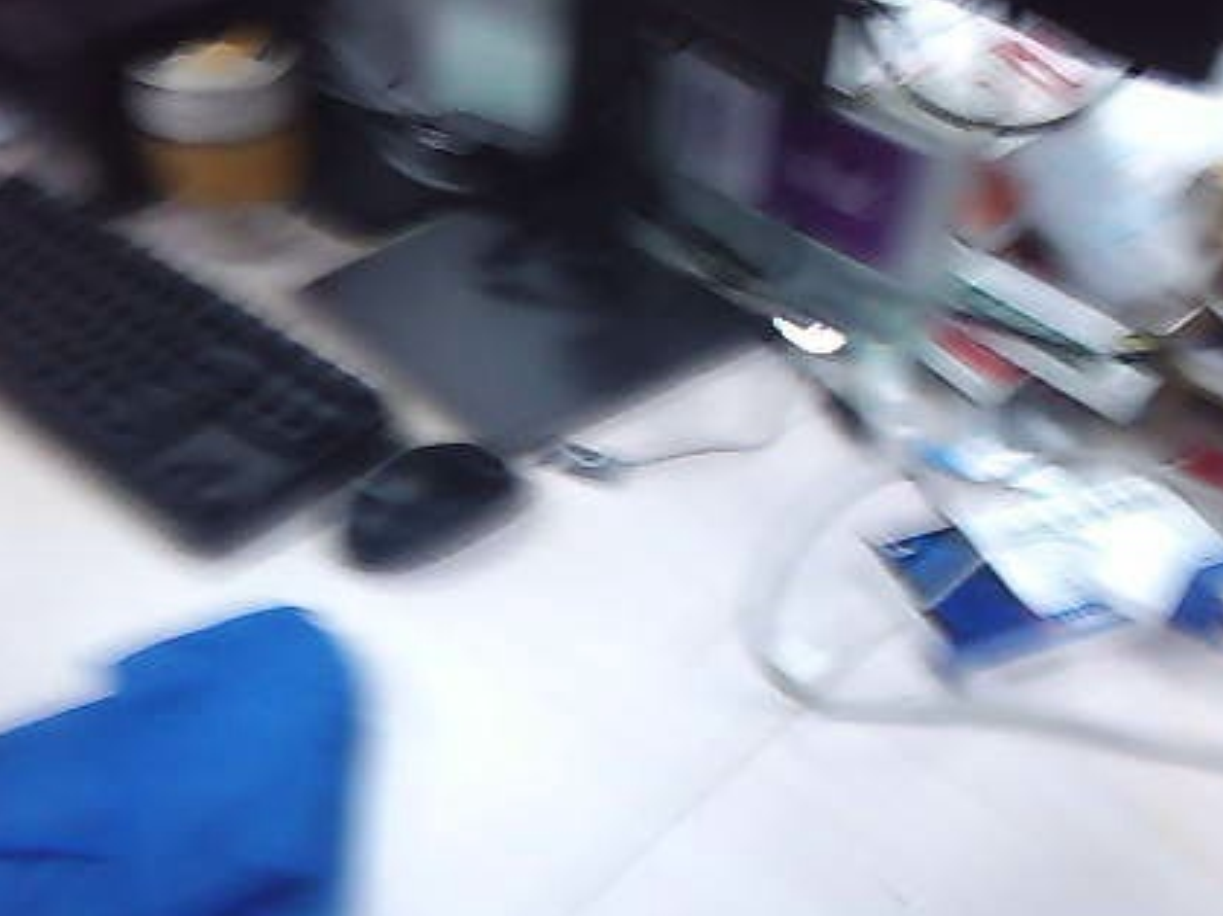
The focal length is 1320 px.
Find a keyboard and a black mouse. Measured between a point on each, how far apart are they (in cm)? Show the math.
Keyboard: at (214, 418), depth ≈ 72.6 cm
Black mouse: at (430, 500), depth ≈ 69.1 cm
Difference in the image plane ≈ 13.3 cm
Depth difference = 72.6 − 69.1 = 3.5 cm
Straight-line distance = √(difference in the image plane² + depth difference²) = √(13.3² + 3.5²) = 13.8 cm
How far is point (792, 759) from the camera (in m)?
0.62
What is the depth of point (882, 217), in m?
0.79
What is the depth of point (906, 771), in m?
0.62
